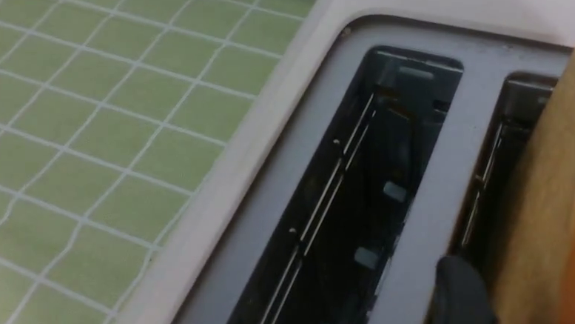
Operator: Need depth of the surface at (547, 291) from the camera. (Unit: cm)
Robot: 10.9 centimeters
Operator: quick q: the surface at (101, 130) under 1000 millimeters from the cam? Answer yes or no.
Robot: Yes
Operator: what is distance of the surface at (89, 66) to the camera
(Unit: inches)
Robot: 19.1 inches
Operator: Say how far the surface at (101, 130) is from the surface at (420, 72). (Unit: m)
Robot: 0.284 meters
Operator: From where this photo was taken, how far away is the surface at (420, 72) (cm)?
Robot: 21.0 centimeters
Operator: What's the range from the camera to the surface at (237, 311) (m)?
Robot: 0.165 meters
